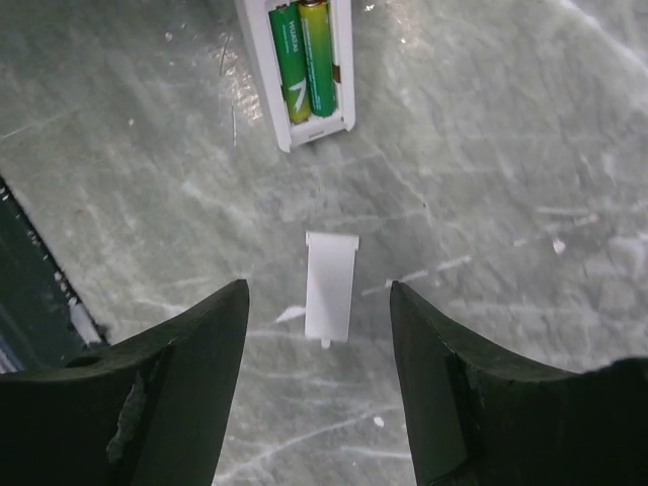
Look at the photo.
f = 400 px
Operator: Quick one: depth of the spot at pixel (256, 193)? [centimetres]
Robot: 19.9 centimetres.
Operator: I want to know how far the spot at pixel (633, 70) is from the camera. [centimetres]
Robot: 16.7 centimetres.
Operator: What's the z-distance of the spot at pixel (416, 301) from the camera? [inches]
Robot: 4.6 inches.
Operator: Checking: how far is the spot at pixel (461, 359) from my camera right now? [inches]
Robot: 3.0 inches.
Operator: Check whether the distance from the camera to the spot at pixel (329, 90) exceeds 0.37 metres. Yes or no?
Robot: No.
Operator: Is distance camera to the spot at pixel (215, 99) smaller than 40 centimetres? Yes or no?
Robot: Yes.
